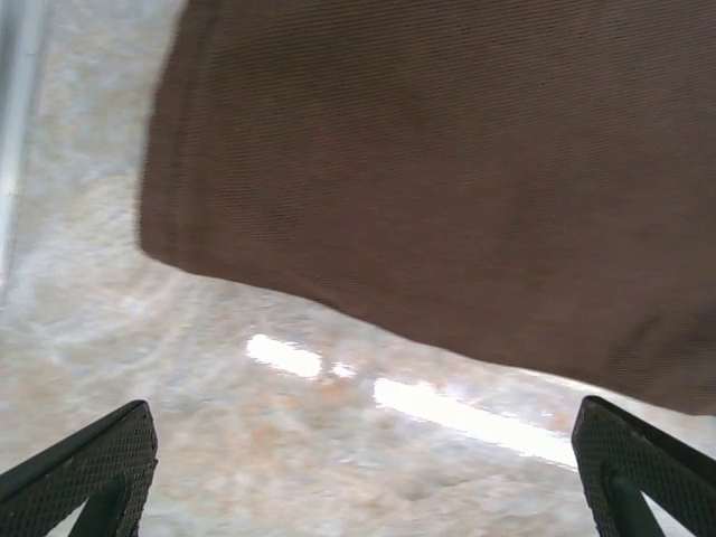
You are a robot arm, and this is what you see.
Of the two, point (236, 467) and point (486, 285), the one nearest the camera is point (486, 285).
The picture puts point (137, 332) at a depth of 0.204 m.
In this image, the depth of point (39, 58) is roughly 0.172 m.
